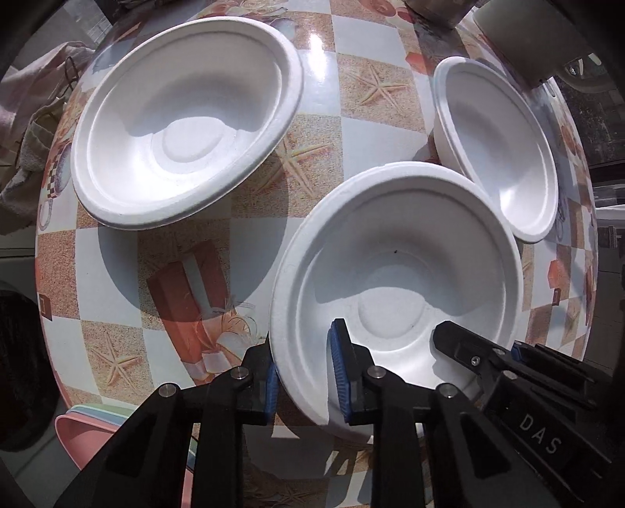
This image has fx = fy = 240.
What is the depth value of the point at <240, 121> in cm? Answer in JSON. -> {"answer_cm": 12.0}
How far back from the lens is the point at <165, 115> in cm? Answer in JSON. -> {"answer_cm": 11.5}
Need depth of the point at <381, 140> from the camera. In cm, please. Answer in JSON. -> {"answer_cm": 12.7}
